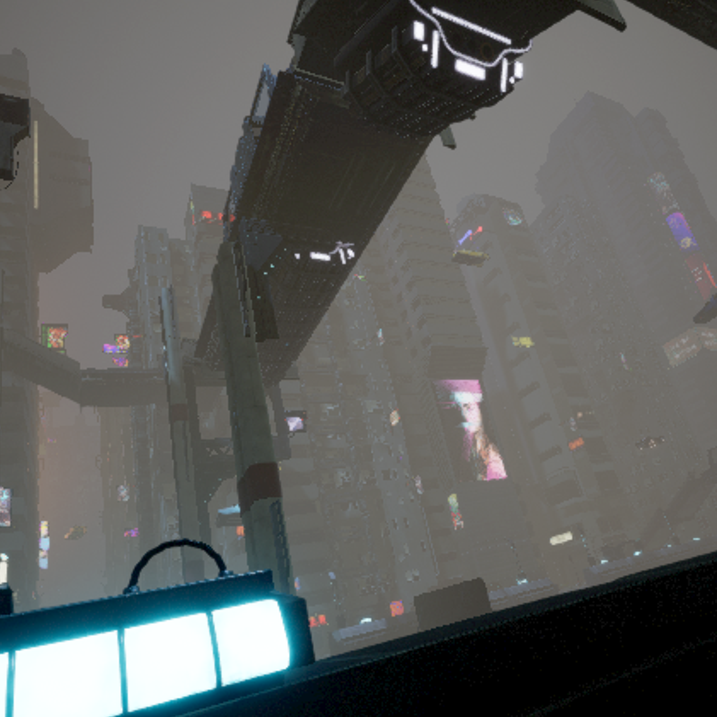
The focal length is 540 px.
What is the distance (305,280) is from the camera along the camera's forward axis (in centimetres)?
2369

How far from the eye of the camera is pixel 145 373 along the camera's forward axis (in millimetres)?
51074

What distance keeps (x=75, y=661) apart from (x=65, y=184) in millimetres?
79395

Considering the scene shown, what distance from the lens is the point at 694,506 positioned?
67229mm

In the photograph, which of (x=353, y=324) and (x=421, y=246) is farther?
(x=421, y=246)

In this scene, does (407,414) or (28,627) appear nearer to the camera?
(28,627)

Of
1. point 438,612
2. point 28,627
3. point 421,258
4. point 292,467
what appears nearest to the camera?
point 28,627

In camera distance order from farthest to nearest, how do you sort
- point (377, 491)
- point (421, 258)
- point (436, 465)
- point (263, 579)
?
point (421, 258) > point (436, 465) > point (377, 491) > point (263, 579)

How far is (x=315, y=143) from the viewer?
63.0ft

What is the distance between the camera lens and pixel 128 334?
59495 millimetres

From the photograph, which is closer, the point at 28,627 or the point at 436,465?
the point at 28,627

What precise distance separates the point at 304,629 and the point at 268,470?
1445 cm

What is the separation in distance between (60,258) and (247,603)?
82.1 m

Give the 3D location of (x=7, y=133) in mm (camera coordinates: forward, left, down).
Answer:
(20121, 11387, -7250)

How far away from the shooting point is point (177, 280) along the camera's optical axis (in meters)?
66.6

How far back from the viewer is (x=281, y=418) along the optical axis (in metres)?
36.0

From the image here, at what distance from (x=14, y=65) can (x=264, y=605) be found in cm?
8652

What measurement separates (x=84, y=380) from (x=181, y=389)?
20.8 metres

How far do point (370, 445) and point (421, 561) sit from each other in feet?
49.0

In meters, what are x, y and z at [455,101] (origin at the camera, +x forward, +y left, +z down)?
(14.47, -2.57, -6.48)

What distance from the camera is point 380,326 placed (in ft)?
254

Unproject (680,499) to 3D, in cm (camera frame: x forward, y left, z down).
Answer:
(6607, -4234, 1851)

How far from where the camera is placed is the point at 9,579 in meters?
45.1
